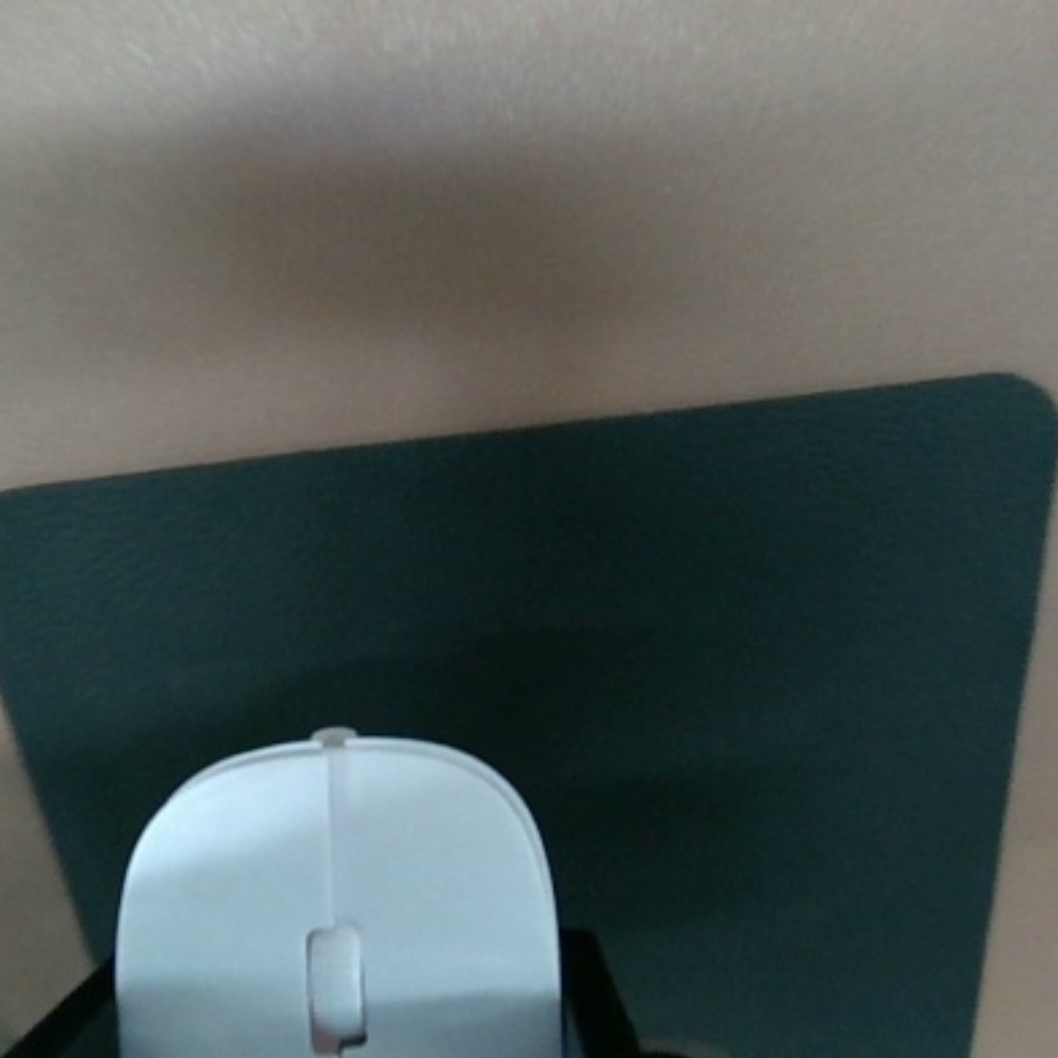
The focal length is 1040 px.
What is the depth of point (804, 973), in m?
0.194
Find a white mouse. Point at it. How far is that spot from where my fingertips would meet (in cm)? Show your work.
Where the fingertips would meet: at (356, 977), depth: about 16.4 cm
White mouse: at (339, 986), depth: about 13.0 cm
Ahead = object depth - fingertip depth = 13.0 - 16.4 = -3.4 cm
Right of the fingertips: about 0.0 cm
Down from the fingertips: about -1.2 cm
Straight-line distance = sqrt(ahead^2 + right^2 + down^2) = sqrt((-3.4)^2 + 0.0^2 + (-1.2)^2) = 3.6 cm
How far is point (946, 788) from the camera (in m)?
0.177
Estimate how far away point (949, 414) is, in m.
0.150
